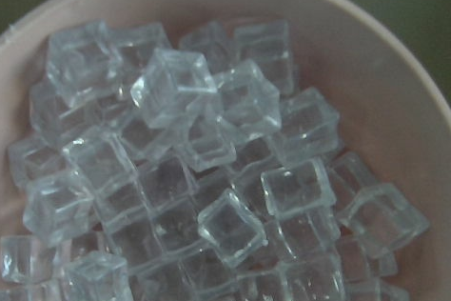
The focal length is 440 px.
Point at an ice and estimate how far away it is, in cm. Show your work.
Location: (99, 294)
Edges: (65, 293), (128, 283)
Apparent span = sqrt((128 - 65)^2 + (293 - 283)^2) = 64 px
Real span: about 2.8 cm
Distance from the camera = focal length * real span / apparent span = 440 * 2.8 / 64 = 19.2 cm
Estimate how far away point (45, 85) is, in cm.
17.4
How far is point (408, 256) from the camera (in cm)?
18.2
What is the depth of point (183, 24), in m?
0.173
